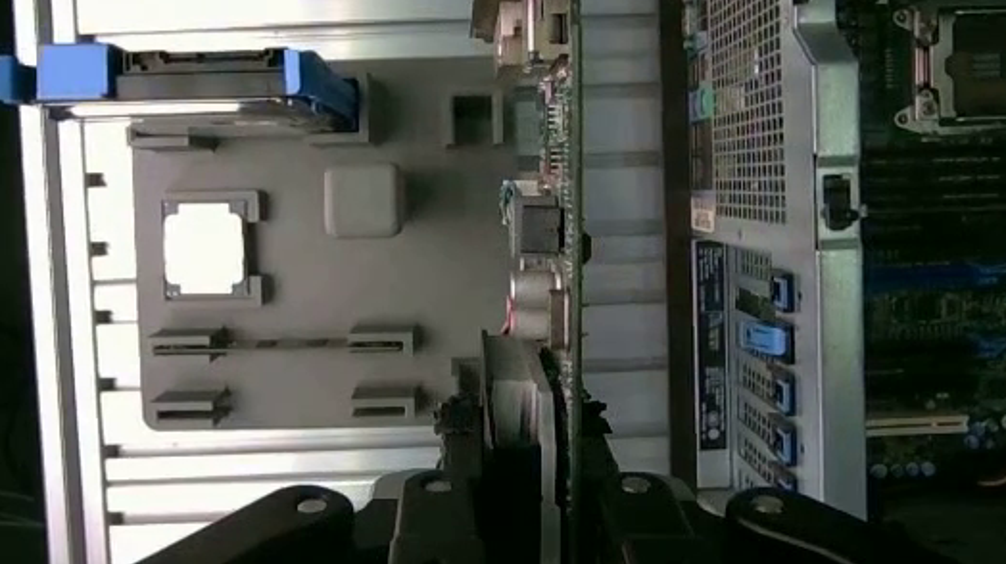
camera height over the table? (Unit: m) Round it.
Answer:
0.43m
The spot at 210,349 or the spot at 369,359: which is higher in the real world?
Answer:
The spot at 210,349
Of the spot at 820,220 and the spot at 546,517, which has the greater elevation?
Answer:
The spot at 546,517
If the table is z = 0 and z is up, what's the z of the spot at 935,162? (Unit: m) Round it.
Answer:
0.00m
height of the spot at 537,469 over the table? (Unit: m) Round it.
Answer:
0.31m
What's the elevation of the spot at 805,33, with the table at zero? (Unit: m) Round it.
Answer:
0.14m
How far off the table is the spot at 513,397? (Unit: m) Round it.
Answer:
0.29m
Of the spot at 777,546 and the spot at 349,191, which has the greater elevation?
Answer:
The spot at 777,546
